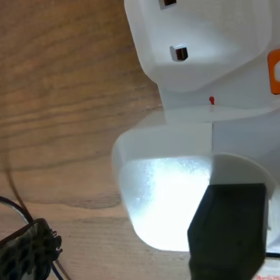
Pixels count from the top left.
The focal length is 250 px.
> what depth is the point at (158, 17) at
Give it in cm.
8.9 centimeters.
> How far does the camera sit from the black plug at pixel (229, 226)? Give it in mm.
54 millimeters.
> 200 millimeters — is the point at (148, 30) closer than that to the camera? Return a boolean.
True
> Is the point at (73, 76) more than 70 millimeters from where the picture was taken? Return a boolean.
True
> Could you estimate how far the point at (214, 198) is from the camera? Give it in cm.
6.5 centimeters.
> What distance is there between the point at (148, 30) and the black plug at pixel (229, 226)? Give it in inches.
2.8 inches.
